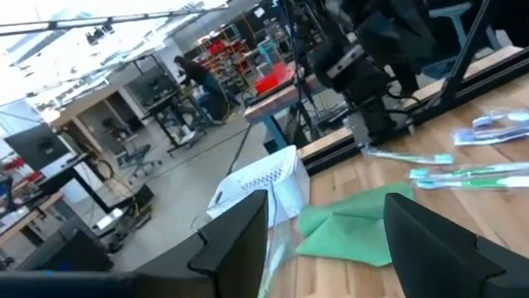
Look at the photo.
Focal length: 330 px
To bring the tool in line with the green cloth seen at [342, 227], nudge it right.
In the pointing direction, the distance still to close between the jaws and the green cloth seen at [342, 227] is 323 millimetres.
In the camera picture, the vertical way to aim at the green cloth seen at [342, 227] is down.
